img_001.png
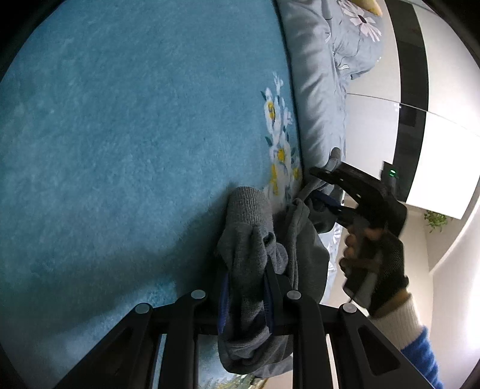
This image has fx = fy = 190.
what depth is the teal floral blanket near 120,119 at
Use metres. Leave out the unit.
0.065
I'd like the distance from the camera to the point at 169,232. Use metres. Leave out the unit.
0.104
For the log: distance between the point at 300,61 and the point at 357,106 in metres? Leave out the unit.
1.084
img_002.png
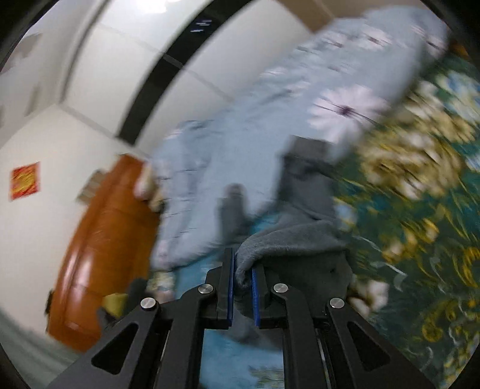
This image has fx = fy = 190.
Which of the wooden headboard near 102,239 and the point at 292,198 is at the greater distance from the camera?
wooden headboard near 102,239
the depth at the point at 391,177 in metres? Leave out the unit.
0.256
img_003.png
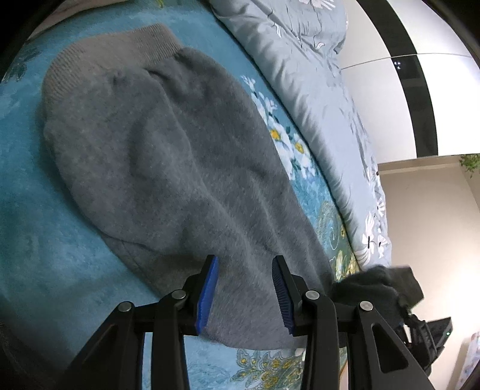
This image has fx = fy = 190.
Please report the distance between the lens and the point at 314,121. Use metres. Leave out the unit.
0.324
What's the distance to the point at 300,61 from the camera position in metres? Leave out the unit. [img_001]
0.198
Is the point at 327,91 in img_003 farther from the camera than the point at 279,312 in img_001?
yes
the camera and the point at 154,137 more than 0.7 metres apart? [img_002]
yes
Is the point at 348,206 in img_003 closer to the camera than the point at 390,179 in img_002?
no
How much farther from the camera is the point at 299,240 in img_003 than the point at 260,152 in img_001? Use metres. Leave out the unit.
0.066
